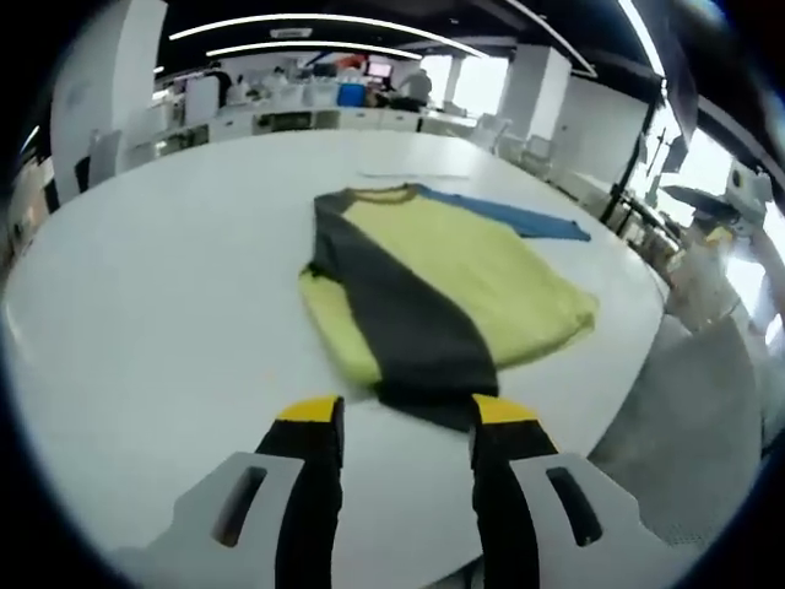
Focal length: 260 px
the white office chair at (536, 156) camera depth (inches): 117
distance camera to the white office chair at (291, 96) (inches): 63
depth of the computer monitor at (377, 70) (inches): 144
